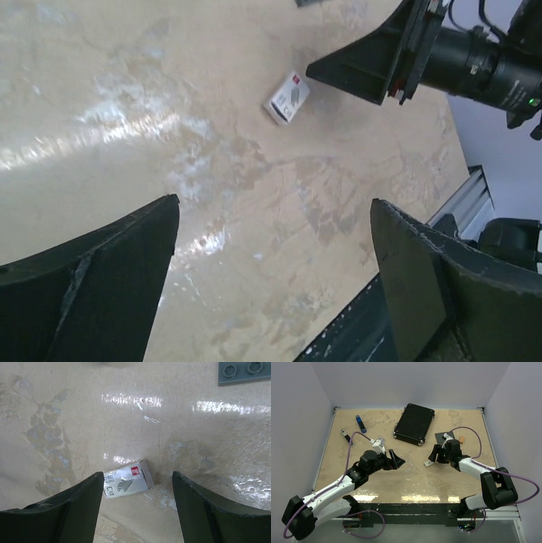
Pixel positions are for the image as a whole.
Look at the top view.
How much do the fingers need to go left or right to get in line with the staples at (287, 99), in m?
My estimate is 0.003 m to the right.
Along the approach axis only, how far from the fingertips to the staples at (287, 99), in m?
Approx. 0.200 m.
